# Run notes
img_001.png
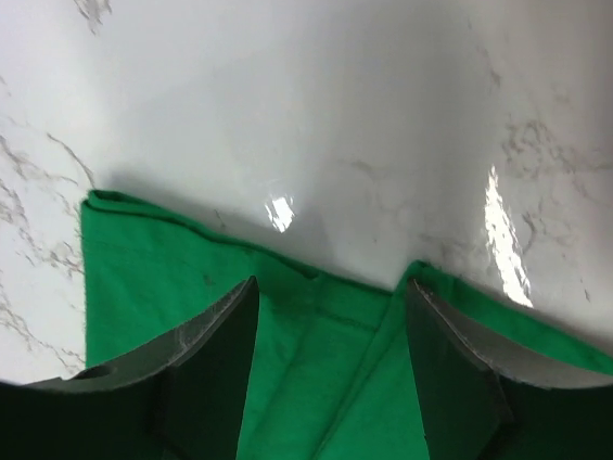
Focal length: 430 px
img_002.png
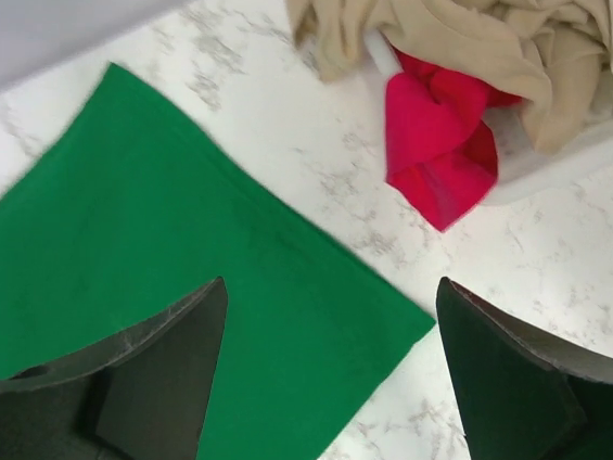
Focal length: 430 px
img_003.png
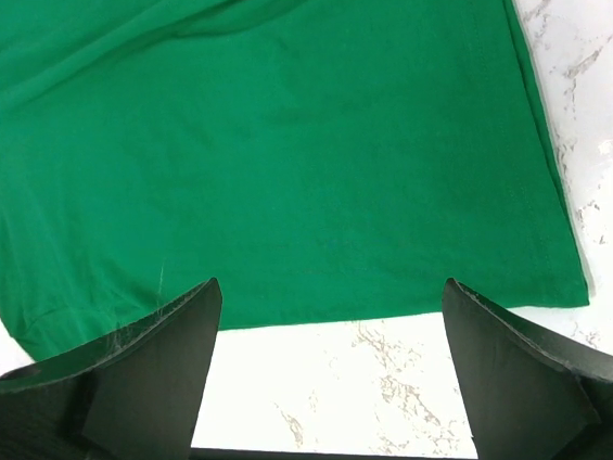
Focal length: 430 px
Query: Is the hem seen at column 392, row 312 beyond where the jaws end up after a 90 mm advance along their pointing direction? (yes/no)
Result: No
